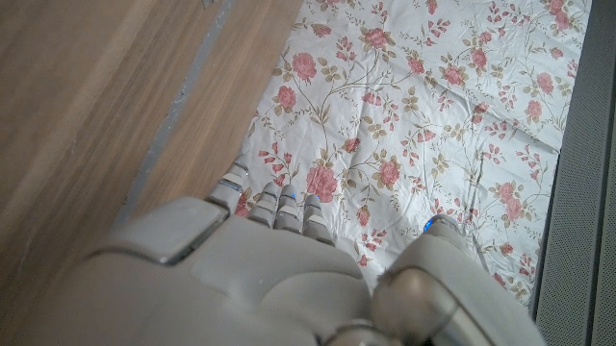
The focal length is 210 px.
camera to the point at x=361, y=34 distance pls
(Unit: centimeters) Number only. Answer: 56
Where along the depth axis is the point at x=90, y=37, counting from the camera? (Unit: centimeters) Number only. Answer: 12
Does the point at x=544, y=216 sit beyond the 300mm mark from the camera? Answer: Yes
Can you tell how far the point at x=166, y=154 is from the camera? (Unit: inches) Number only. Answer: 9
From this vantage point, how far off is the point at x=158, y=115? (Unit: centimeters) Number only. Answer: 19
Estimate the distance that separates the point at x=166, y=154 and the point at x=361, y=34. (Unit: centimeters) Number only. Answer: 55
